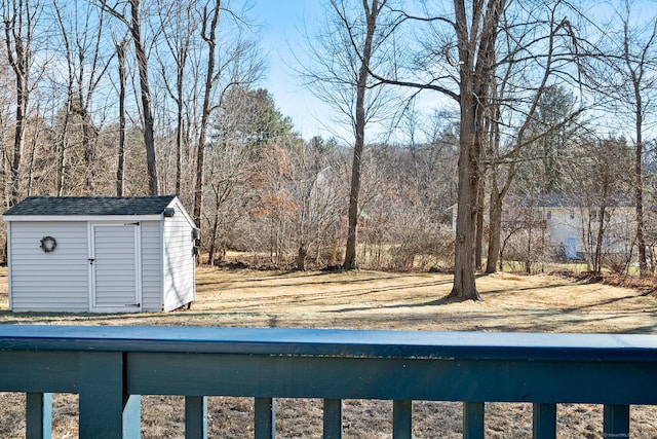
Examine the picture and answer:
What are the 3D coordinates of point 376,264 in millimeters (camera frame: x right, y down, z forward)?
(1692, 1601, 17734)

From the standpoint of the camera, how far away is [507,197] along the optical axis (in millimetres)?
18406

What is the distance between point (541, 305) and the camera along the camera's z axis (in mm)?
10172

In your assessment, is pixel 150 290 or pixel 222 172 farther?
pixel 222 172

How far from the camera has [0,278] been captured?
45.4 ft

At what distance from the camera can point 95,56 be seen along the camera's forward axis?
58.2 ft

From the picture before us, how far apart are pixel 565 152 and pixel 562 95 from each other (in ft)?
4.36

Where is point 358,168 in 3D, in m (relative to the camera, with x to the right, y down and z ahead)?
(1.02, -1.72, 16.78)

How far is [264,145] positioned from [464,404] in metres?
23.4

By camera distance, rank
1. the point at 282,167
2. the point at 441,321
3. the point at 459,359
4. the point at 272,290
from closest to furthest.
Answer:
the point at 459,359
the point at 441,321
the point at 272,290
the point at 282,167

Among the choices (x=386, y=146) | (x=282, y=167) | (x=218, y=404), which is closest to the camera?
(x=218, y=404)

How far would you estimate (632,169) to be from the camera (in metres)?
13.7

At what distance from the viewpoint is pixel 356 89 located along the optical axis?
1664 centimetres

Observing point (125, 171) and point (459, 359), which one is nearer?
point (459, 359)

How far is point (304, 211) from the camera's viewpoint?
1730cm

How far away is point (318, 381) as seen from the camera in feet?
3.11

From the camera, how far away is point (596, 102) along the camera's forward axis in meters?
8.01

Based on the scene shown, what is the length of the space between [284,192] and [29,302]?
9699 mm

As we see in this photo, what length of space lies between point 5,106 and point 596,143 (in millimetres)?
16297

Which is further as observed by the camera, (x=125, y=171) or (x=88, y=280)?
(x=125, y=171)

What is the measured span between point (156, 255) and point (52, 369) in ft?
28.1

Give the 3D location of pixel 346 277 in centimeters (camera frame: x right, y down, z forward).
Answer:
(55, 177, 1541)

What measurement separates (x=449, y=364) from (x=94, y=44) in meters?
19.9
